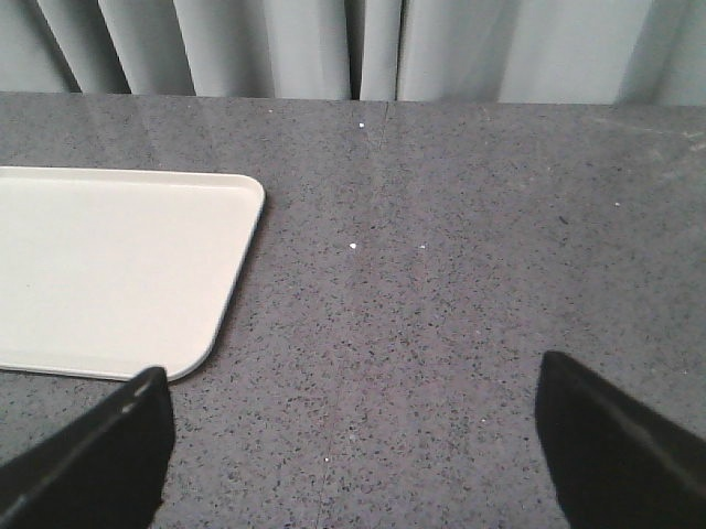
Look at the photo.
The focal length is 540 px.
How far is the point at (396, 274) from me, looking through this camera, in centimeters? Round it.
~43 centimeters
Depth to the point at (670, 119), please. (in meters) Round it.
~0.56 meters
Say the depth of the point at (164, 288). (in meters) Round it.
~0.43 meters
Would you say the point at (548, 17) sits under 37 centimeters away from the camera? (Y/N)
N
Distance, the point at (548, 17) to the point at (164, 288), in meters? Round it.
~0.46 meters
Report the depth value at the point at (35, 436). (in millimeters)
~353 millimeters
